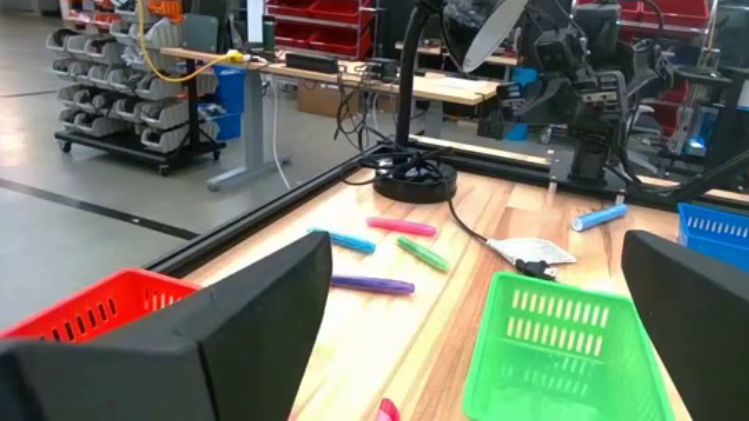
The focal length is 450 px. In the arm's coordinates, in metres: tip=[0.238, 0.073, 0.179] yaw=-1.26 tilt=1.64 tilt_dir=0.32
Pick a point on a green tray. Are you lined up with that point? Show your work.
Green tray: pixel (556, 340)
Going straight down, the gripper lands: below the image
Offset right in the image: about 0.103 m
Offset up in the image: about 0.217 m
Image right, in the arm's axes = (cos(yaw), sin(yaw)) = (cos(-1.26), sin(-1.26)) = (0.306, -0.952)
Image up, in the arm's axes = (-sin(yaw), cos(yaw)) = (0.952, 0.306)
Move = offset right * image right + offset up * image up = 0.103 * (0.306, -0.952) + 0.217 * (0.952, 0.306) = (0.238, -0.032) m
New position = tip + move = (0.238, 0.073) + (0.238, -0.032) = (0.476, 0.041) m
Distance to move = sqrt(0.238^2 + (-0.032)^2) = 0.240 m
Lined up (within 0.02 m)? 0.240 >= 0.02, so no
